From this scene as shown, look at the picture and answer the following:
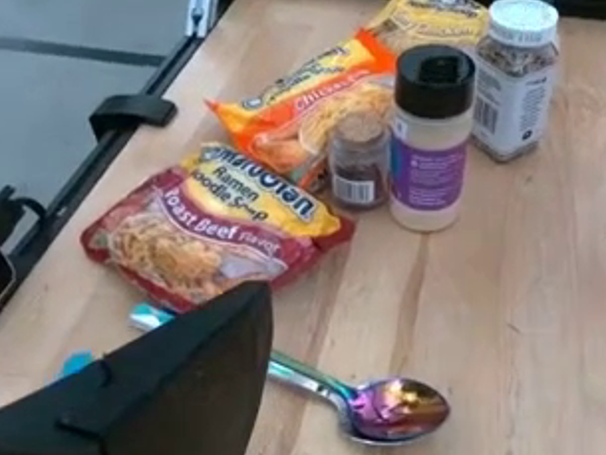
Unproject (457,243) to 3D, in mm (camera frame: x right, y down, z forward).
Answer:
(99, 10, 400)

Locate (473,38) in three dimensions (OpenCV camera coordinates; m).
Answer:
(0.135, -0.149, 0.485)

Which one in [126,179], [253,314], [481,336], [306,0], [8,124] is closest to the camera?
[253,314]

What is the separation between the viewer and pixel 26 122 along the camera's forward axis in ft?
6.469

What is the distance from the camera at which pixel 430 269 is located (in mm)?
387

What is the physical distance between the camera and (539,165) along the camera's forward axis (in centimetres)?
44.6

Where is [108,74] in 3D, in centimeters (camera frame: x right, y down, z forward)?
(-60.8, -49.0, 213.2)

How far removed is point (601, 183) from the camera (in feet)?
1.403

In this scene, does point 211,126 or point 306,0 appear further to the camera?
point 306,0

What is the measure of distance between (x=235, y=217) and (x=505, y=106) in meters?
0.194

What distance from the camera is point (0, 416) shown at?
6.8 cm

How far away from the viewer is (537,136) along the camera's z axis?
44.5cm

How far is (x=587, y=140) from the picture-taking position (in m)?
0.462

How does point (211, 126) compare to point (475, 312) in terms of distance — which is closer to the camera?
point (475, 312)

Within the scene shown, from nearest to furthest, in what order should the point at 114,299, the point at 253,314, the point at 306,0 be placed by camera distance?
the point at 253,314
the point at 114,299
the point at 306,0

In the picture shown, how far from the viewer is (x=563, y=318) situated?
35.3 centimetres

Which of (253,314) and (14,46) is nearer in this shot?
(253,314)

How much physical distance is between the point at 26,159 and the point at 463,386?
1.748 metres

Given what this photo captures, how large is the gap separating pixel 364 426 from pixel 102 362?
247 mm

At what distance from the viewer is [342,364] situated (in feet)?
1.139

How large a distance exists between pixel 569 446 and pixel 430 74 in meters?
0.204

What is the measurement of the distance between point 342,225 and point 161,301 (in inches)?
4.31

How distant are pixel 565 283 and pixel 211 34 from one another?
1.287 feet
